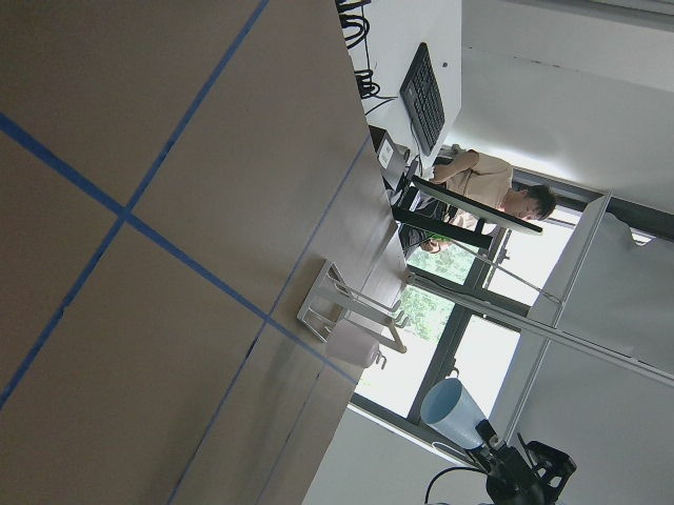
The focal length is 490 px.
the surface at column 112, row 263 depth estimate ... 489mm
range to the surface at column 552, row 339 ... 1465mm
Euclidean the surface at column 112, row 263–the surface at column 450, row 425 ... 563mm
